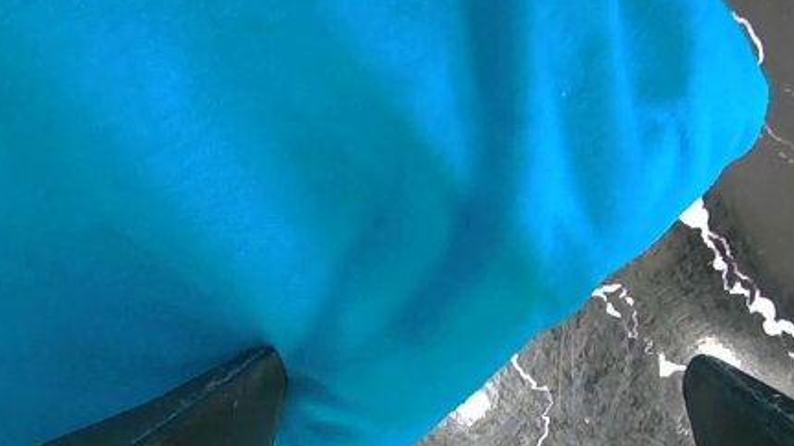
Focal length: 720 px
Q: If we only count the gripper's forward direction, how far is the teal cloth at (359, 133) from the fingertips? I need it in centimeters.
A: 2.7
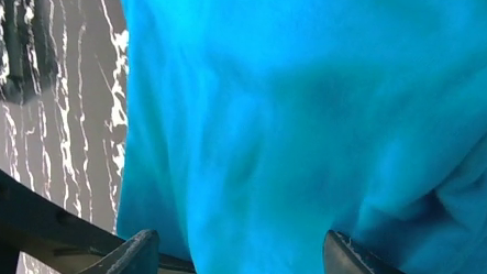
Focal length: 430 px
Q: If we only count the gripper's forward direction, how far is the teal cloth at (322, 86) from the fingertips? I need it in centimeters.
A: 3.5
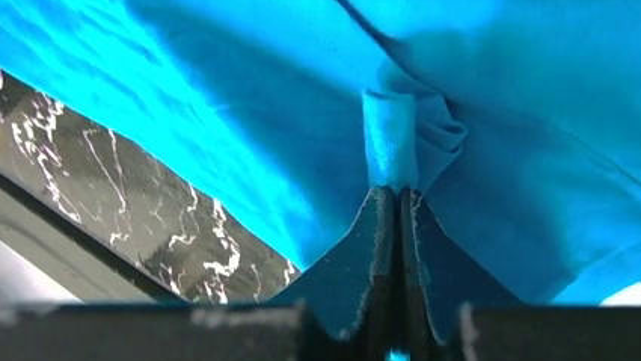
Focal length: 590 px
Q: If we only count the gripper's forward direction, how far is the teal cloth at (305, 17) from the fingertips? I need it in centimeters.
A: 5.7
